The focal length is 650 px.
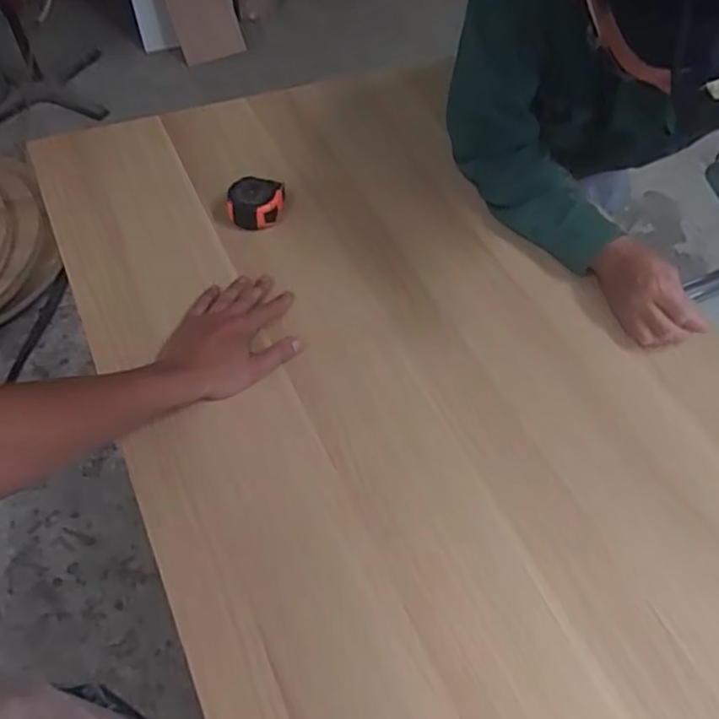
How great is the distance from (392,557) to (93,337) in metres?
0.442

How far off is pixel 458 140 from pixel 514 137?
0.073 meters

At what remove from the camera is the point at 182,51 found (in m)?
2.352

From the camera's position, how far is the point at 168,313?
32.51 inches

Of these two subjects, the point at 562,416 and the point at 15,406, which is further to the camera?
the point at 562,416

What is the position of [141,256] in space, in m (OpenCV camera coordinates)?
(-0.278, -0.131, 0.823)

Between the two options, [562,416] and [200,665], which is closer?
[200,665]

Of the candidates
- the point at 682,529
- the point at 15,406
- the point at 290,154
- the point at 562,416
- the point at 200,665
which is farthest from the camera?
the point at 290,154

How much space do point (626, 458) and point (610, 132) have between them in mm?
430

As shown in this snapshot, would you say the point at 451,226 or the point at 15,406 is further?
the point at 451,226

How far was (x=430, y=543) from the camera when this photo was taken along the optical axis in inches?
23.99

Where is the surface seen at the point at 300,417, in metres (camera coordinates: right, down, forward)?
(-0.061, 0.060, 0.672)

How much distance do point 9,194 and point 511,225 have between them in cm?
154.2

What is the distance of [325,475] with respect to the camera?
0.638 metres

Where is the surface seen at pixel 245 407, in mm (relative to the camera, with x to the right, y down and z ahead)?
(-117, 49, 662)

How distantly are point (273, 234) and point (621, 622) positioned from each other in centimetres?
57.6

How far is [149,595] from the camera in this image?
1.412m

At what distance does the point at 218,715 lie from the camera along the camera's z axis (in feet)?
1.683

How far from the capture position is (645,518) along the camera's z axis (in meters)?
0.593

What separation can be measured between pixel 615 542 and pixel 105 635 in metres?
1.160

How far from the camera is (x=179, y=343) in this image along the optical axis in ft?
2.206

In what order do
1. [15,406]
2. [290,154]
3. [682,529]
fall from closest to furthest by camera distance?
[15,406]
[682,529]
[290,154]

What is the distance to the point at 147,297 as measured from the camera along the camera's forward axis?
82.6 cm
